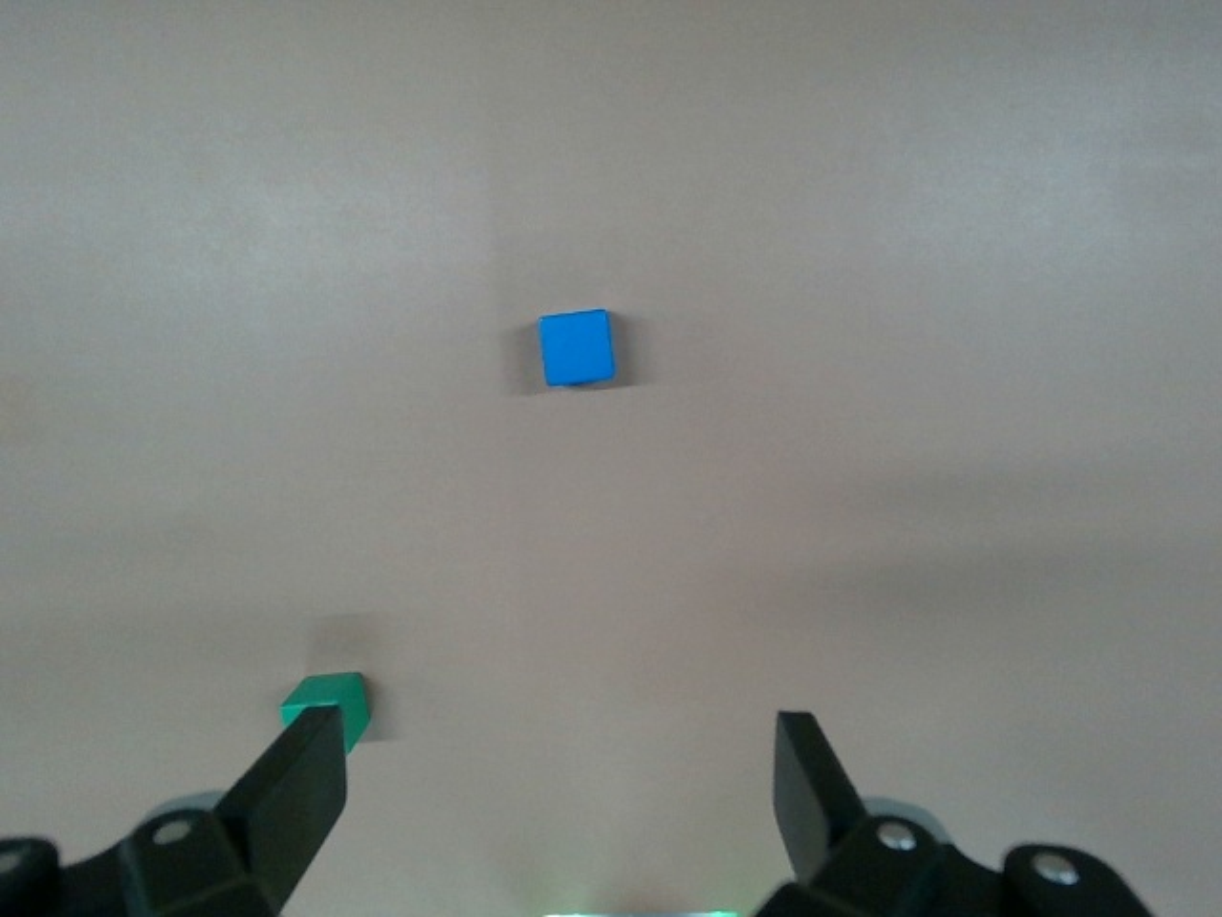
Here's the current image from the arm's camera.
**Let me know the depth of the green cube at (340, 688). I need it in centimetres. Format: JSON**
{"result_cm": 61.3}

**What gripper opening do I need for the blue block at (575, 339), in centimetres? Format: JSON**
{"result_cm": 4.9}

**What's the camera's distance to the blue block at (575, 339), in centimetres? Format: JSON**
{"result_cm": 52.2}

